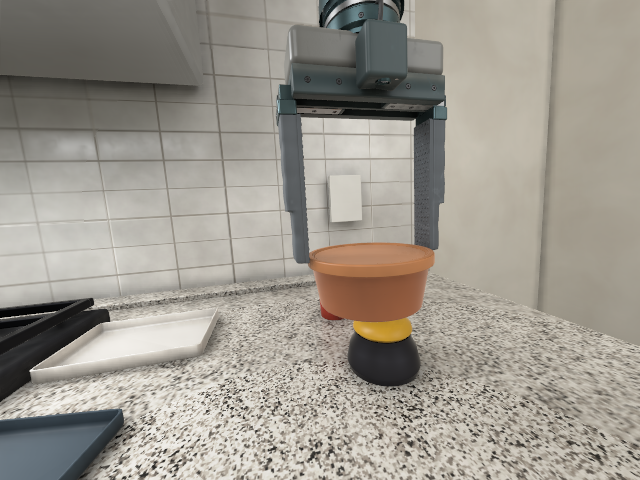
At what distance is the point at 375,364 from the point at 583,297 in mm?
1425

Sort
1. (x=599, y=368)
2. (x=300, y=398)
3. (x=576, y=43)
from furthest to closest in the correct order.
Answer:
1. (x=576, y=43)
2. (x=599, y=368)
3. (x=300, y=398)

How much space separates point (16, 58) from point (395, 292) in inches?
32.44

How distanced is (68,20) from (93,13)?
0.052m

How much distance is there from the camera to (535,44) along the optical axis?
1.123 m

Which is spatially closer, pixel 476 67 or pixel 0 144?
pixel 0 144

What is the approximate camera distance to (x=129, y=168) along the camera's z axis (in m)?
0.626

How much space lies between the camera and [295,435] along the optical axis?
0.234 m

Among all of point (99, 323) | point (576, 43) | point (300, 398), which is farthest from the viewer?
point (576, 43)

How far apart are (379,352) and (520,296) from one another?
4.610ft

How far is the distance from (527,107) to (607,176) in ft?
1.486

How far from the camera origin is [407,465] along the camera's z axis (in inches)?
7.92

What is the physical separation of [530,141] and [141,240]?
5.548 ft

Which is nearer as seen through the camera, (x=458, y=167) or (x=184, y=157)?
(x=184, y=157)

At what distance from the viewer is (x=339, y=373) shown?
31.9cm

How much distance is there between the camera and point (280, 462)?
0.686 ft

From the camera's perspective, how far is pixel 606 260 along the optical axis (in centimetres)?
102.4

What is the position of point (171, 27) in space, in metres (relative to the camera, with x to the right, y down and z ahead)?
(-0.261, -0.374, 0.418)

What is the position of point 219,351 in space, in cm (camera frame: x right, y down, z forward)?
(-16.3, 18.1, 38.6)

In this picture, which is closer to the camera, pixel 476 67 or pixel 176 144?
pixel 176 144

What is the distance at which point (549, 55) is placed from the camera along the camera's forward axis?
114.8 centimetres

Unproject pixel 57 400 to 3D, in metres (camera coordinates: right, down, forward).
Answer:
(-0.329, 0.201, 0.298)

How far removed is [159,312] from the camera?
562 millimetres
